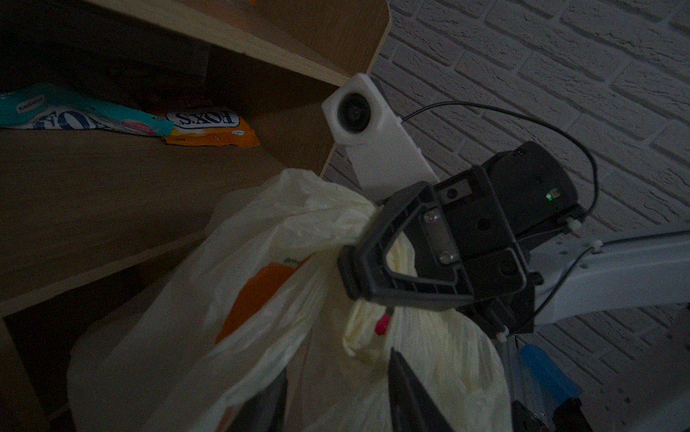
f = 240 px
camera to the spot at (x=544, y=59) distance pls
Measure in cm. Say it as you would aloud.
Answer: forty-nine centimetres
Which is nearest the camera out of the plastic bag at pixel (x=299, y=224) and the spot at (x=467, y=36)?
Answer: the plastic bag at pixel (x=299, y=224)
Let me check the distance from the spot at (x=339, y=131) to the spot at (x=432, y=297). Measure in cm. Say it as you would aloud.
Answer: eleven centimetres
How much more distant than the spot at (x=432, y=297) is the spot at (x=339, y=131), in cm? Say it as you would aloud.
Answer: five centimetres
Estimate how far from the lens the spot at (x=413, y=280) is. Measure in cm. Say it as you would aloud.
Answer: ten centimetres
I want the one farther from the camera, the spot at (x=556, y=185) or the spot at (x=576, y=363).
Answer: the spot at (x=576, y=363)
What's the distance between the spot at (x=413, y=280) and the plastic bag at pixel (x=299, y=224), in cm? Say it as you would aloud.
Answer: five centimetres
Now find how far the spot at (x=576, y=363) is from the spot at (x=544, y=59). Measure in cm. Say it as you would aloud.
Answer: sixty-eight centimetres
